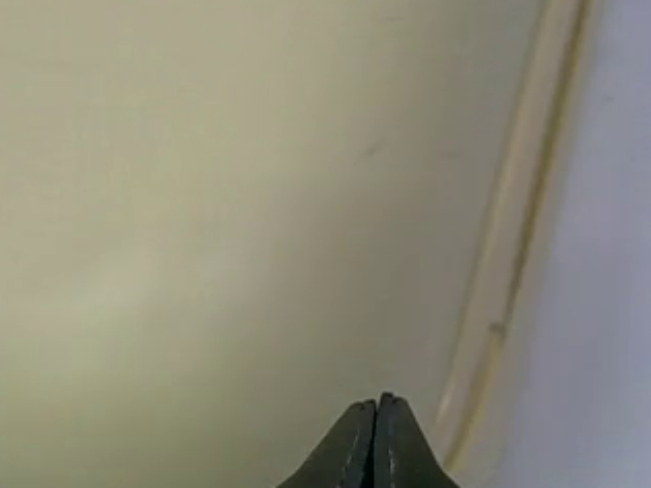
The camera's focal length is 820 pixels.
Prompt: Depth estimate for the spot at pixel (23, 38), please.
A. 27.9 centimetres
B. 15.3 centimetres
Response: A

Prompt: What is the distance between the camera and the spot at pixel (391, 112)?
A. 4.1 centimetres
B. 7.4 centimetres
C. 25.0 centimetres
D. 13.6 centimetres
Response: C

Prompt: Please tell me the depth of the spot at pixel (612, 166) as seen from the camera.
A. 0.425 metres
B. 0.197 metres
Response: A

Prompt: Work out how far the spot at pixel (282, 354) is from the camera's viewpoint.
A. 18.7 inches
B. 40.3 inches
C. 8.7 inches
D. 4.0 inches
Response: C

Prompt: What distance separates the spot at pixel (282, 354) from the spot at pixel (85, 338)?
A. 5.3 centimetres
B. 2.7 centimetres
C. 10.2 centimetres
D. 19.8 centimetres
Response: A

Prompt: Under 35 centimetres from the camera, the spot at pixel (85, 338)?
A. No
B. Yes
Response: B

